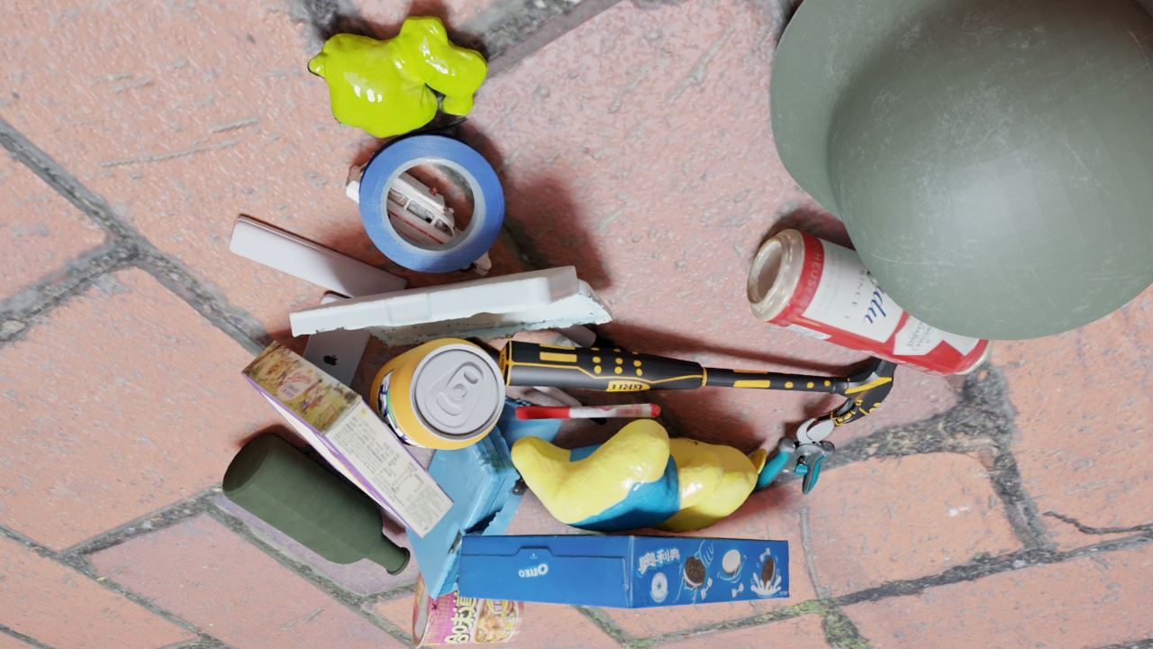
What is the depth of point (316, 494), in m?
0.782
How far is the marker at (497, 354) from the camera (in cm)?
70.8
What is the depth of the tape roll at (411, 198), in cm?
54.3
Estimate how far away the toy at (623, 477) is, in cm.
70.2
